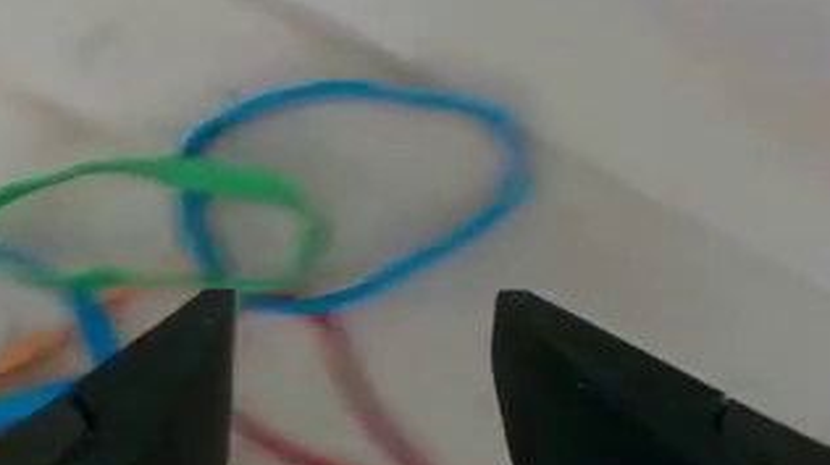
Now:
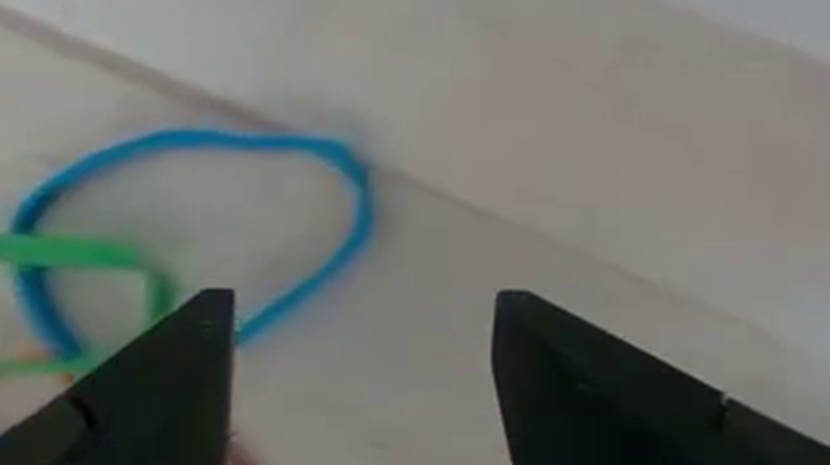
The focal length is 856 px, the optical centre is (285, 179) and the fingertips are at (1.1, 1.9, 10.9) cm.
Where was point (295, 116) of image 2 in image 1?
[459, 80]
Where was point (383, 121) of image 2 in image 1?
[544, 91]
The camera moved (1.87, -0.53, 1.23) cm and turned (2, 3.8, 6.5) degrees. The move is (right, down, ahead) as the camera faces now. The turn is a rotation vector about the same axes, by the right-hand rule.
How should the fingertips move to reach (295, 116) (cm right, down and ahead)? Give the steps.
Match in image 1: (459, 80)
Lens distortion: small
Without the rotation = (459, 80) rotated by (-2, -3.8, -6.5) degrees = (390, 95)
Disparity in x = 390 − 295 = 95 px
Pixels from centre = 390 − 285 = 105 px
Depth = (focal length × move right − pixels from centre × move ahead) / disparity = (856 × 1.87 − 105 × 1.23) / 95 = (1600.72 − 129.15) / 95 = 1471.57 / 95 = 15.5 cm
Right of the camera = (x − centre x) × depth / focal length = (295 − 285) × 15.5 / 856 = 0.2 cm
Down from the camera = (y − centre y) × depth / focal length = (116 − 179) × 15.5 / 856 = -1.1 cm
Offset = (right, down, depth) − fingertips = (0.2, -1.1, 15.5) − (1.1, 1.9, 10.9) = (-0.9, -3.0, 4.6) cm
Is that point where the fingertips would close? no
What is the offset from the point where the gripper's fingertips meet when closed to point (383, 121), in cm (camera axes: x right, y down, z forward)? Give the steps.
Match in image 1: (544, 91)
Lens distortion: small
Without the rotation = (544, 91) rotated by (-2, -3.8, -6.5) degrees = (473, 97)
Disparity in x = 473 − 383 = 90 px
Pixels from centre = 473 − 285 = 188 px
Depth = (focal length × move right − pixels from centre × move ahead) / disparity = (856 × 1.87 − 188 × 1.23) / 90 = (1600.72 − 231.24) / 90 = 1369.48 / 90 = 15.2 cm
Right of the camera = (x − centre x) × depth / focal length = (383 − 285) × 15.2 / 856 = 1.7 cm
Down from the camera = (y − centre y) × depth / focal length = (121 − 179) × 15.2 / 856 = -1.0 cm
Offset = (right, down, depth) − fingertips = (1.7, -1.0, 15.2) − (1.1, 1.9, 10.9) = (0.6, -2.9, 4.3) cm
Is that point where the fingertips would close? no
